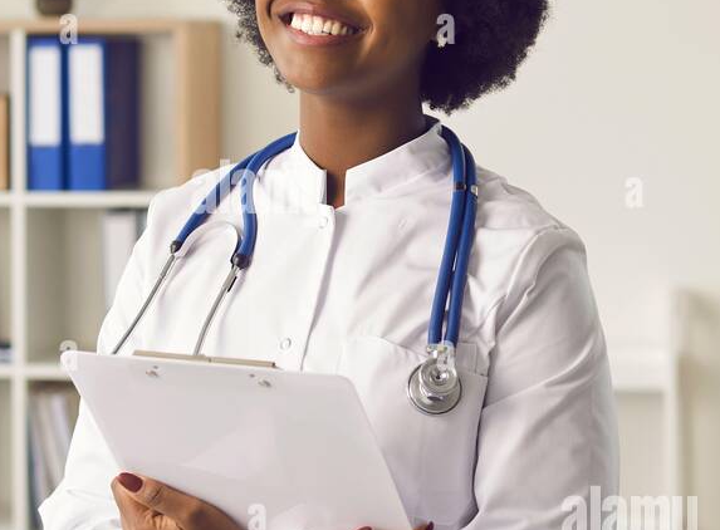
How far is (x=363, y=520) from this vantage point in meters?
0.97

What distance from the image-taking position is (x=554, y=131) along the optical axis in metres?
3.35

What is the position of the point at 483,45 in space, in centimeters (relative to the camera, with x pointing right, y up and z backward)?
(10, 19, -122)

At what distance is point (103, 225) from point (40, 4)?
20.7 inches

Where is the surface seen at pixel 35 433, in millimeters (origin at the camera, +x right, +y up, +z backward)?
(-732, -382, -3192)

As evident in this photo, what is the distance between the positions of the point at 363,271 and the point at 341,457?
0.21 meters

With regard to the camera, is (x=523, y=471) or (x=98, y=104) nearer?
(x=523, y=471)

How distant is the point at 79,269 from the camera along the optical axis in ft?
11.2

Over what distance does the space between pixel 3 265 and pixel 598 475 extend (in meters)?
2.61

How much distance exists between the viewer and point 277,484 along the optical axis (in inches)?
38.2

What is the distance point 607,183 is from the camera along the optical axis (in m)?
3.35

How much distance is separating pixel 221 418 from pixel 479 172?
0.33 meters

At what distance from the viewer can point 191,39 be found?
3153 millimetres

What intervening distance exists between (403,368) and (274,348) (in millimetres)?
113

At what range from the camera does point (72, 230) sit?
3.43 m

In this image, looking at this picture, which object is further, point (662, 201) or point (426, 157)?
point (662, 201)

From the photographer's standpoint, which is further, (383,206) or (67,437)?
(67,437)

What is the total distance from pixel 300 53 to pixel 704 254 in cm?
245

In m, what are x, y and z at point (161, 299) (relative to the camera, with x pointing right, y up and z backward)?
(-0.16, -0.03, -1.15)

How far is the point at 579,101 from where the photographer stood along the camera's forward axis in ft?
11.0

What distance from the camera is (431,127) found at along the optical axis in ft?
3.91
